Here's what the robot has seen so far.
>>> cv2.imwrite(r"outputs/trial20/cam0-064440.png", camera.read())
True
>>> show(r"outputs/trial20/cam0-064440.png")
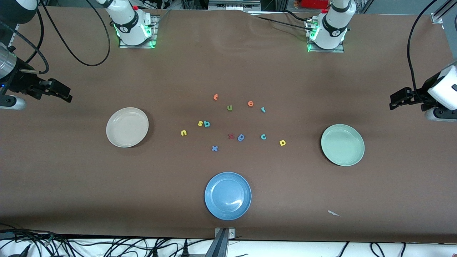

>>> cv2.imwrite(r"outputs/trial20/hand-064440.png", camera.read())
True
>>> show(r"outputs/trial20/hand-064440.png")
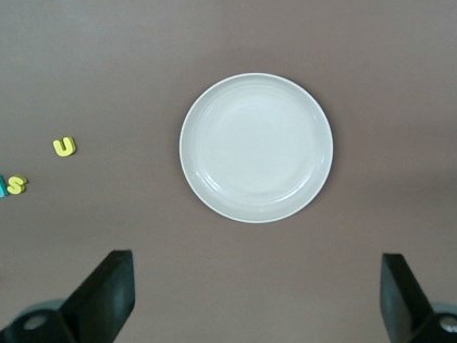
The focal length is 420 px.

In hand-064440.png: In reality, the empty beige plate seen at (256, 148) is 7.9 inches wide.
